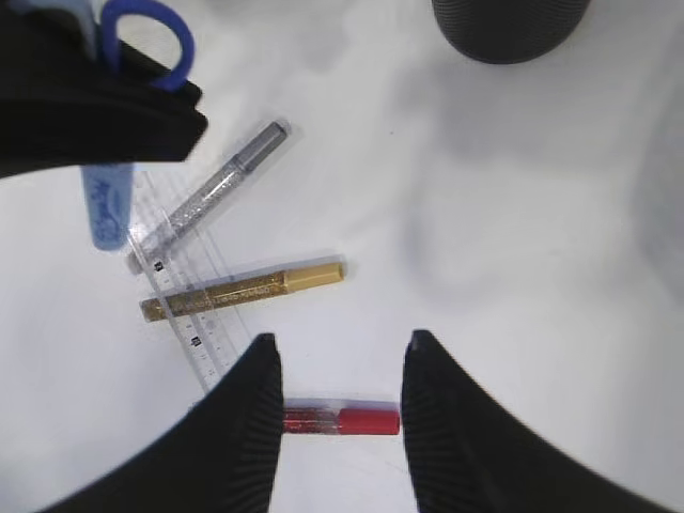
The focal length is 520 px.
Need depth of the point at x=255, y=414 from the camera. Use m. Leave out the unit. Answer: 0.089
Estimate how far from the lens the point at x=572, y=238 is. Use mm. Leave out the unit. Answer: 268
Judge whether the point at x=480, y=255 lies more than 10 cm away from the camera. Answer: yep
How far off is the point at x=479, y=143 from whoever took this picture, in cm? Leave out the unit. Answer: 27.9
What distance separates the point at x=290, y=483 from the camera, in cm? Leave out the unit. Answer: 31.3
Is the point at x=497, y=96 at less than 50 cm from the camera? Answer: yep
